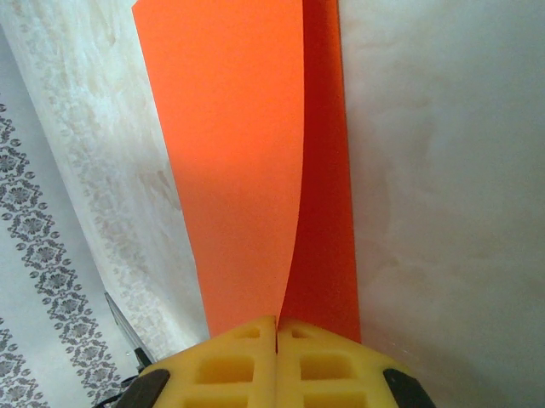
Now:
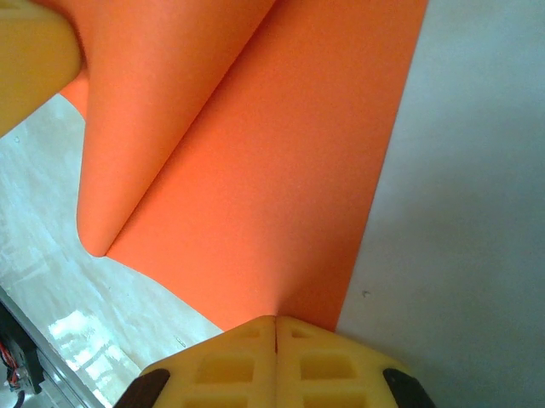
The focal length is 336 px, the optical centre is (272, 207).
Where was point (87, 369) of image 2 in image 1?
out of view
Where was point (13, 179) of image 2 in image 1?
[168, 318]
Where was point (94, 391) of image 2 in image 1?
out of view
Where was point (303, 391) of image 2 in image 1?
on the gripper
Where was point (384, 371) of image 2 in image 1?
on the gripper
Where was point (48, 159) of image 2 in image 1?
[190, 319]
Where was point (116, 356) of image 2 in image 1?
out of view
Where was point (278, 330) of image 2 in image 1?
on the gripper
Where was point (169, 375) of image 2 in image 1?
on the gripper
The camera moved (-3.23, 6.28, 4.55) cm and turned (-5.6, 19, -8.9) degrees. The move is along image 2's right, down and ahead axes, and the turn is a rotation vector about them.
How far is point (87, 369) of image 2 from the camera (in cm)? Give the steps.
Same point in image 1: out of view, so can't triangulate
Depth ≈ 22.4 cm
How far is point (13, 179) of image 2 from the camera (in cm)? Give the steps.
Same point in image 1: (168, 318)
Lens distortion: small
Corrected for the turn = (168, 318) rotated by (5.6, -19, 8.9) degrees = (14, 270)
Shift in y = 270 − 179 = 91 px
Pixels from centre = 270 − 207 = 63 px
Depth = (focal length × move down − pixels from centre × move ahead) ÷ shift = (336 × 6.28 − 63 × 4.55) ÷ 91 = (2110.08 − 286.65) ÷ 91 = 1823.43 ÷ 91 = 20.0 cm
